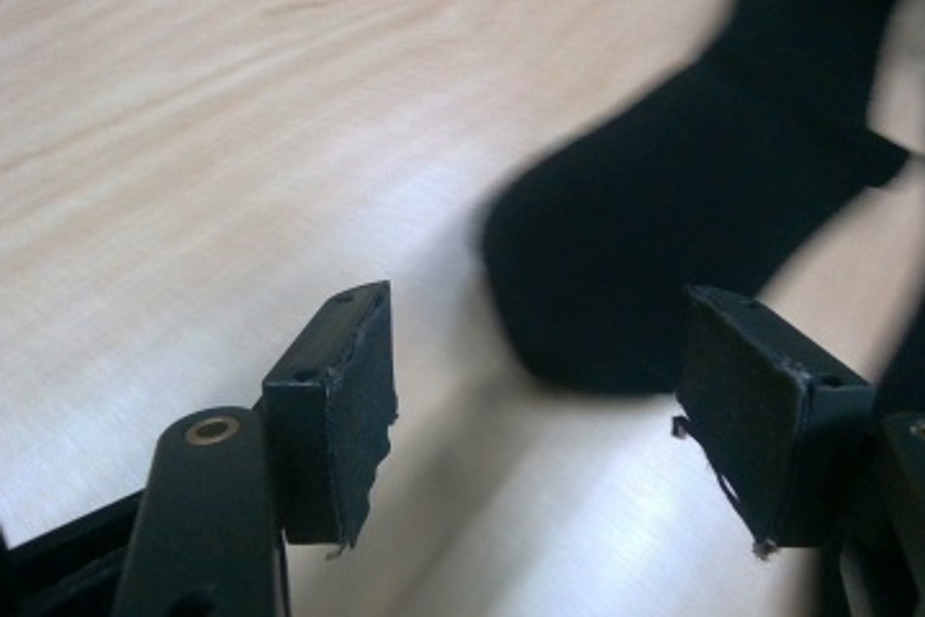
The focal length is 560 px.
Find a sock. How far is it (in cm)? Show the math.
Position in the image: (679, 199)
Opposite edges: (633, 105), (782, 259)
Span in pixels = sqrt((782 - 633)^2 + (259 - 105)^2) = 214 px
Physical span: about 7.5 cm
Depth = focal length * physical span / span in pixels = 560 * 7.5 / 214 = 19.6 cm
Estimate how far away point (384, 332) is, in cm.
9.8
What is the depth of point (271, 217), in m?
0.157
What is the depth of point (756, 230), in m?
0.189
